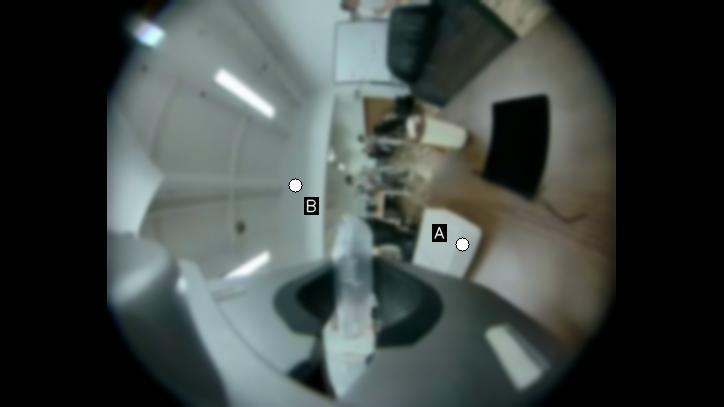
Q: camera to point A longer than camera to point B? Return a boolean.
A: false
